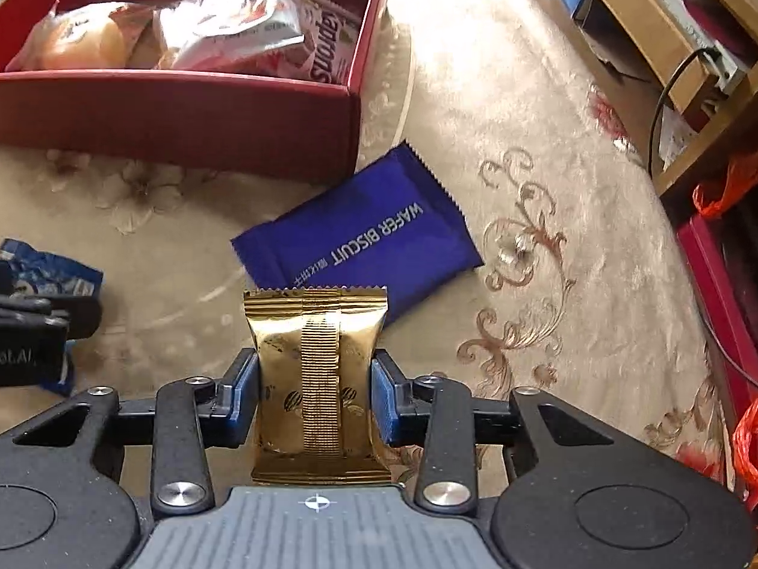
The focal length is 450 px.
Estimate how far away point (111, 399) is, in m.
0.084
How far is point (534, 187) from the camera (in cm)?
22.5
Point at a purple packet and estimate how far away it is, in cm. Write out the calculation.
Pixel: (389, 226)
Edges: (325, 191), (396, 317)
Size in the image = √((396 - 325)² + (317 - 191)²) = 145 px
Actual size ≈ 6.9 cm
Distance from the camera = focal length · actual size / size in the image = 450 · 6.9 / 145 = 21.4 cm
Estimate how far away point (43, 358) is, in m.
0.114
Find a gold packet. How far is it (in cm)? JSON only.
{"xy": [316, 338], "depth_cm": 13.2}
